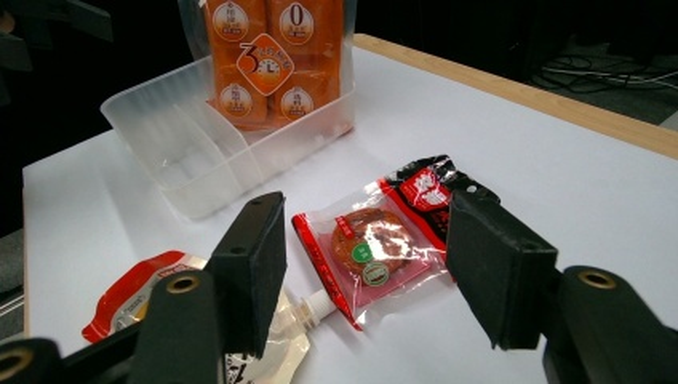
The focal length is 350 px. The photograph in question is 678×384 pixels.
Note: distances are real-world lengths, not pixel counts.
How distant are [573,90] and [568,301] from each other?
6.187 feet

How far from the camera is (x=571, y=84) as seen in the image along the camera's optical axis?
5.258ft

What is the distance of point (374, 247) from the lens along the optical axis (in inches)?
10.04

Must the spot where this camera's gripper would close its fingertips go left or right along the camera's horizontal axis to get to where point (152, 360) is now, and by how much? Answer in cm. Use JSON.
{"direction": "left", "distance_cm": 3.5}

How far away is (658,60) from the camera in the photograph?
161.2 centimetres

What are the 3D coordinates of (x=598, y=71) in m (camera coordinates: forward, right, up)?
(1.633, 1.234, 0.572)

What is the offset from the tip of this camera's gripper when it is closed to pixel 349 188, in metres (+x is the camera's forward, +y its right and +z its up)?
(0.225, 0.002, 0.010)

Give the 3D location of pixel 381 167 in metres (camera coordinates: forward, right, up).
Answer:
(0.352, 0.043, 0.025)

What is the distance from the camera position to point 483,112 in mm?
392

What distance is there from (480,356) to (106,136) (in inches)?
20.61

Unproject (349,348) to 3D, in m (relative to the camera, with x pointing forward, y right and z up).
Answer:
(0.227, 0.007, -0.102)

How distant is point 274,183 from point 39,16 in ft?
0.816

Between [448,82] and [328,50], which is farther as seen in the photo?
[448,82]

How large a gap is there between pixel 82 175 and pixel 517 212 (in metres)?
0.483

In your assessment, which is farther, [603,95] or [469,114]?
[603,95]

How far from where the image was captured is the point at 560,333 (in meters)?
0.063

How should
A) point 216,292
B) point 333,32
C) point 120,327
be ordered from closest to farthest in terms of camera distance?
point 216,292
point 120,327
point 333,32

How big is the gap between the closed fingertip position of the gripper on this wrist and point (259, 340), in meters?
0.053

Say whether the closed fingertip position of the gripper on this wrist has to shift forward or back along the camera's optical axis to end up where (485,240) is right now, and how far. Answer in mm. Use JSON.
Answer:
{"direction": "back", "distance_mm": 33}

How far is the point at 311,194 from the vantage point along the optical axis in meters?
0.338

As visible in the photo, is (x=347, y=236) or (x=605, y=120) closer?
(x=347, y=236)

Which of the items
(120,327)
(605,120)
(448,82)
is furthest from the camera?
(448,82)

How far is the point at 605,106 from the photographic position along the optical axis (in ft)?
4.750

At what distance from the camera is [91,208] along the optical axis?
0.373 m

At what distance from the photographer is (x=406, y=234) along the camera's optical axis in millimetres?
262

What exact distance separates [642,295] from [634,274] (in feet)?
0.051

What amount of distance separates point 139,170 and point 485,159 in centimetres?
38.6
